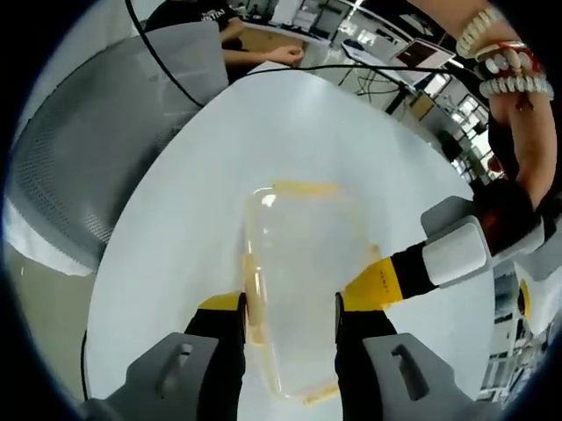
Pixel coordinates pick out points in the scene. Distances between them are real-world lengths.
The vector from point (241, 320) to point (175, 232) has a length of 0.141 m.
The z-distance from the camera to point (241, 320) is 0.081 m.
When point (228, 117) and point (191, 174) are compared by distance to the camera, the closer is point (191, 174).
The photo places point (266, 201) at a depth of 0.227 m.
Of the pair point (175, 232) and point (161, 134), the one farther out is point (161, 134).
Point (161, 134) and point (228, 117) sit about 0.121 m from each other.
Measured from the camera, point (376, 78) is 0.691 m away.
